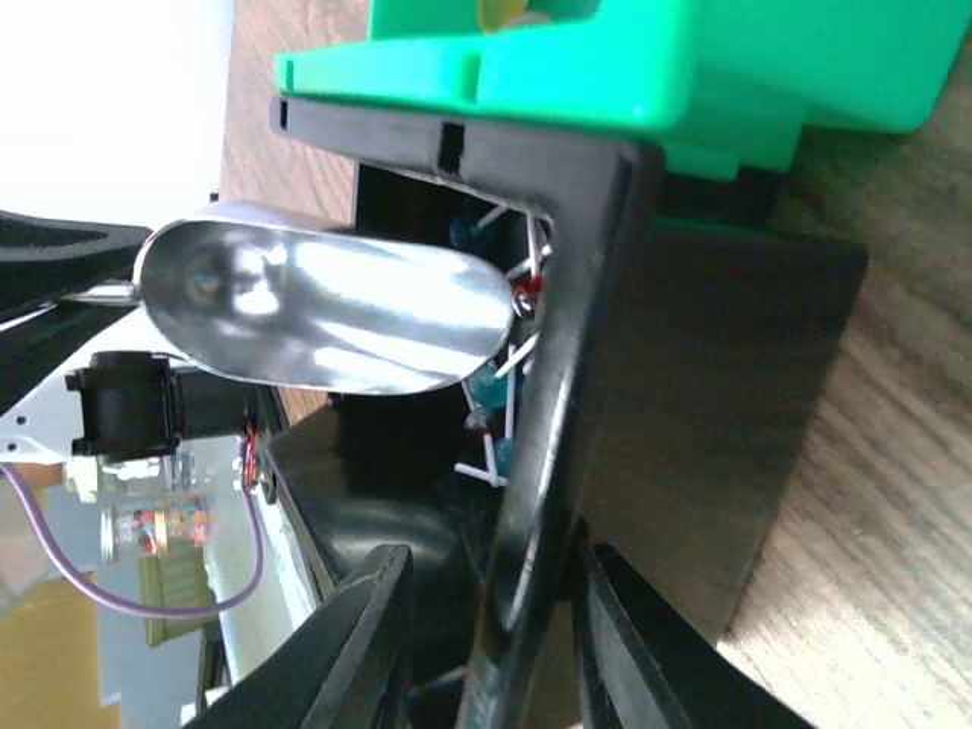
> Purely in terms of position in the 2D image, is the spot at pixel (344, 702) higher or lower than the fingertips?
The spot at pixel (344, 702) is lower in the 2D image.
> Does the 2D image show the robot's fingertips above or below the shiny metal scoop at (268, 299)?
In the 2D image, the robot's fingertips are below the shiny metal scoop at (268, 299).
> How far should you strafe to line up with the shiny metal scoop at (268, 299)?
Around 7.3 centimeters left.
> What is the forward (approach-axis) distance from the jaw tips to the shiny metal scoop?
Something like 11.1 centimeters.
